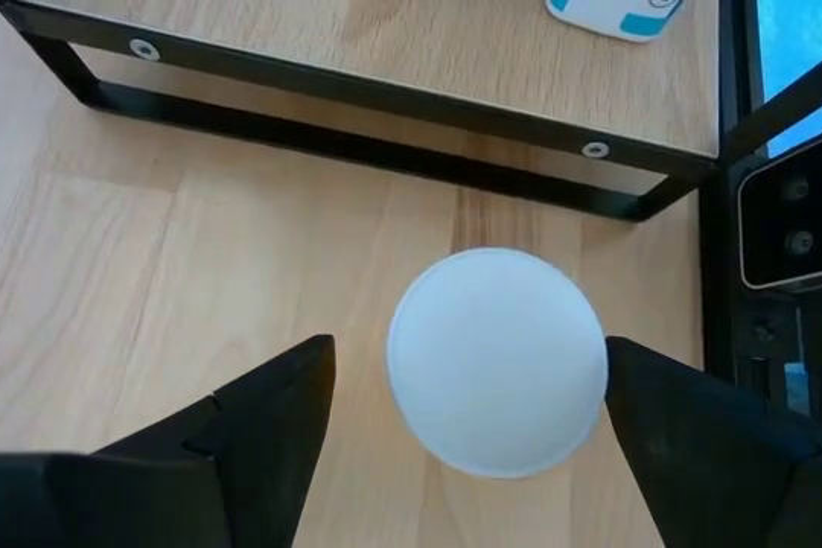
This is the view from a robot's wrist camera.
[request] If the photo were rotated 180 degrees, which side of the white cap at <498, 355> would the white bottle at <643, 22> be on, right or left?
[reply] Left
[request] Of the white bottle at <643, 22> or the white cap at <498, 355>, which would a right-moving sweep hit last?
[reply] The white bottle
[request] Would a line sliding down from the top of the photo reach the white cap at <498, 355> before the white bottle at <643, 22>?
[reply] No
